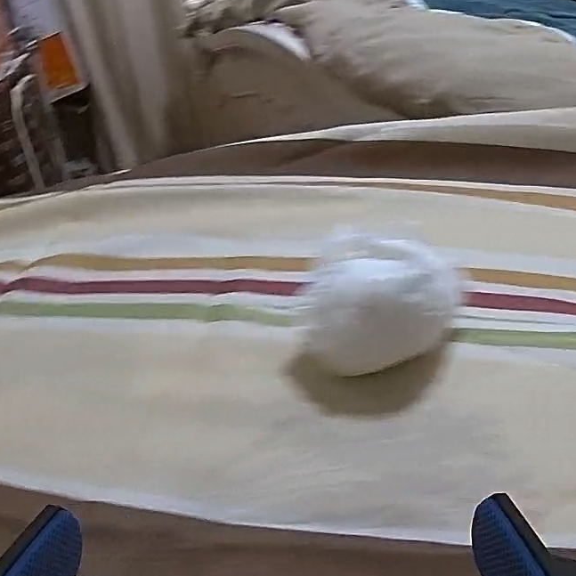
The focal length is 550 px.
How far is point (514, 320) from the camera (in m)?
0.21
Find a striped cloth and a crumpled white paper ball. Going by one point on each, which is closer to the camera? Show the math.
Striped cloth: pixel (1, 386), depth ≈ 21.5 cm
Crumpled white paper ball: pixel (379, 306), depth ≈ 17.3 cm
Depths: 17.3 < 21.5
Closer to the camera: crumpled white paper ball
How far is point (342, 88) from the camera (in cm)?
60.1
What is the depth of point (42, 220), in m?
0.33
